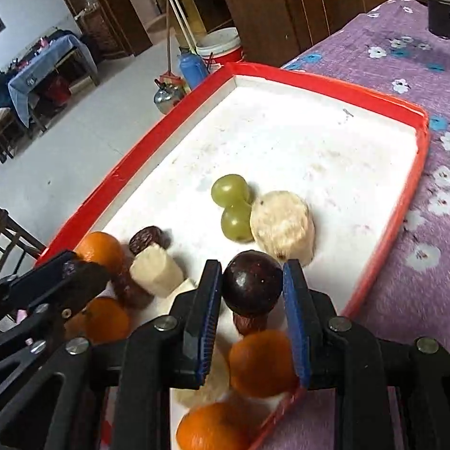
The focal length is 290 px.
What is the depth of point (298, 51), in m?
1.362
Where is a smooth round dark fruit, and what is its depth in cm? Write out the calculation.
Location: (252, 280)
Opposite edges: (241, 315), (262, 252)
Apparent size = sqrt((262 - 241)^2 + (315 - 252)^2) = 66 px
Physical size: about 2.8 cm
Depth = focal length * physical size / apparent size = 290 * 2.8 / 66 = 12.3 cm
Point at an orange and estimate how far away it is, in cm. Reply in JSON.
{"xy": [259, 359], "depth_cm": 11.5}
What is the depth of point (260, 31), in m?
1.396
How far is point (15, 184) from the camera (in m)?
2.158
